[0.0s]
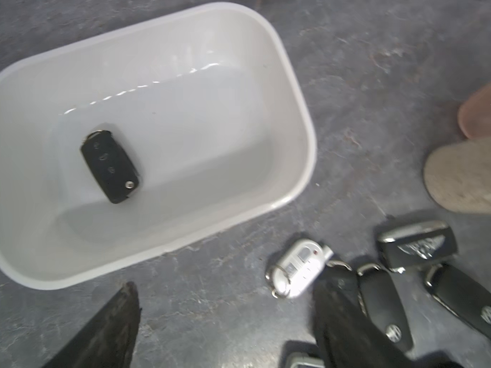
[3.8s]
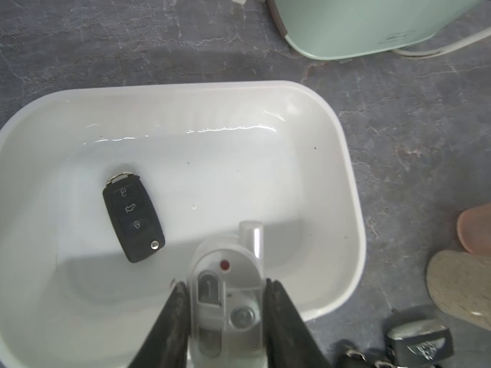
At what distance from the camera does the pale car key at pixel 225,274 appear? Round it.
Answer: Around 9 centimetres
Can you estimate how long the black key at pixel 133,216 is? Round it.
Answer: Around 7 centimetres
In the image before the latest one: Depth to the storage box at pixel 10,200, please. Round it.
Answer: Around 19 centimetres
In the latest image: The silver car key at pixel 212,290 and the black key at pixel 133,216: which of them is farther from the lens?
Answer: The black key
